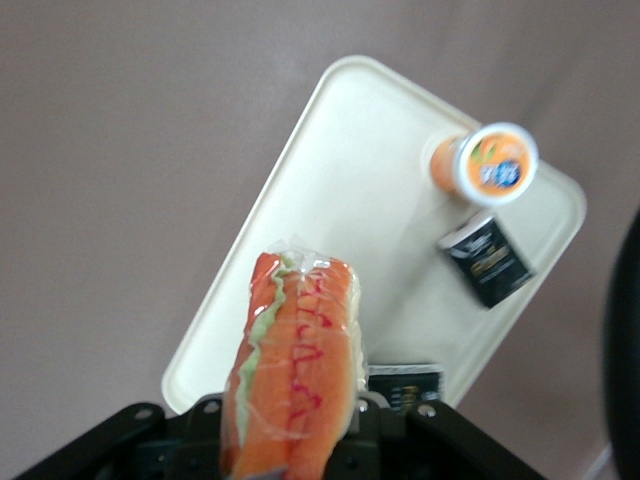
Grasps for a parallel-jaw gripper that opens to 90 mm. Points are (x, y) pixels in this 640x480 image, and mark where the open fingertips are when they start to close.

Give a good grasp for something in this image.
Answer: [[475, 215], [484, 113]]

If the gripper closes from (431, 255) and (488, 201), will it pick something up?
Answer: No

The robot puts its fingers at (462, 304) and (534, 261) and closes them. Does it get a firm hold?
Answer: Yes

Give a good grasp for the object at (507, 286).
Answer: [[446, 281], [515, 234]]

